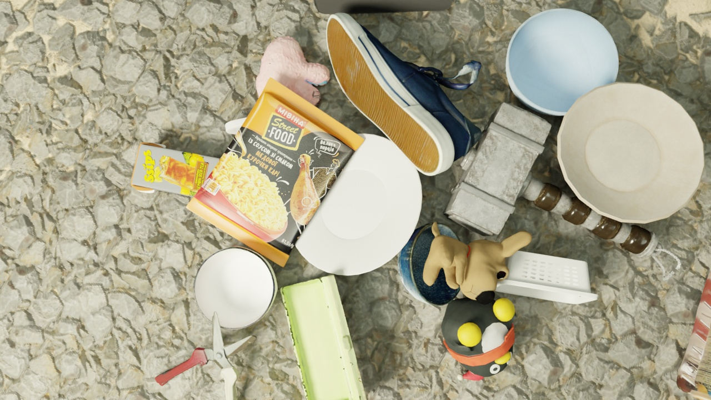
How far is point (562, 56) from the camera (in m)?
0.695
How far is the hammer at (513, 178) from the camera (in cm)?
71.2
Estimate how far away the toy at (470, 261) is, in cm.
66.8
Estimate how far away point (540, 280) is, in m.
0.683
